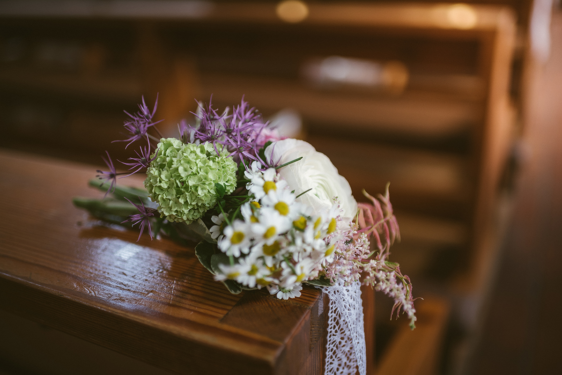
The z-distance from the camera to the chamomile flower cluster seen at x=276, y=238 is 36.9 centimeters.
The z-distance from the camera to the pink astilbe sprig seen at x=373, y=260 is 40.4 centimeters.
The z-distance from the camera to the bridal bouquet seen at x=254, y=205 is 38.6 centimeters.
The z-distance from the camera to the white ranunculus flower seen at x=312, y=176 is 41.0 centimeters.
